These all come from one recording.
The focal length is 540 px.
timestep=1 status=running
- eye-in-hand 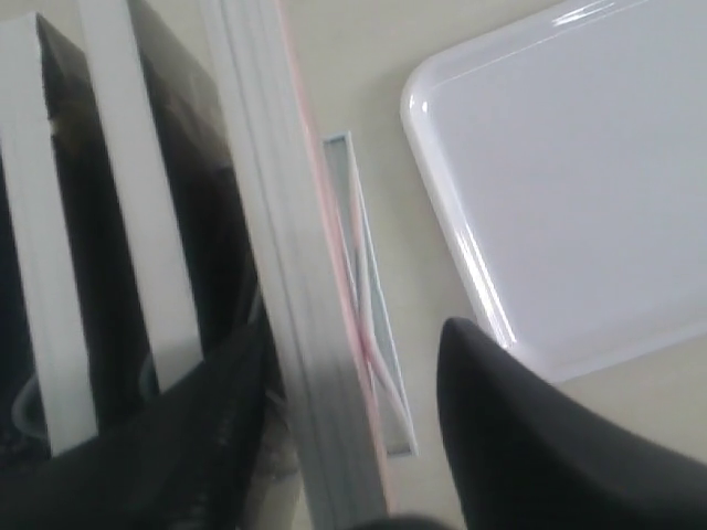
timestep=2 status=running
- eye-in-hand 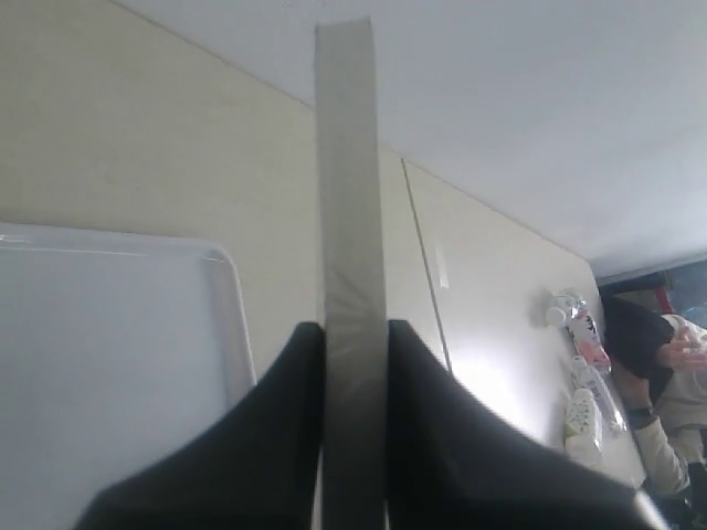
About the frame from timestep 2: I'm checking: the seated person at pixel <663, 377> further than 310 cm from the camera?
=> No
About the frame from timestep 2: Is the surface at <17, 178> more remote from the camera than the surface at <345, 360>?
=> Yes
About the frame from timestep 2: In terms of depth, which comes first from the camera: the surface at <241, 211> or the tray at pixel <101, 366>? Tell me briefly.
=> I'd say the tray at pixel <101, 366>.
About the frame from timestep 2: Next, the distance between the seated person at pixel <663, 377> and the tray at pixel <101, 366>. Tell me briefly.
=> Straight line: 171.2 cm.
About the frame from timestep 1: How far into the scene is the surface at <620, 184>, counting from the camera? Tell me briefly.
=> It's about 31.0 cm away.
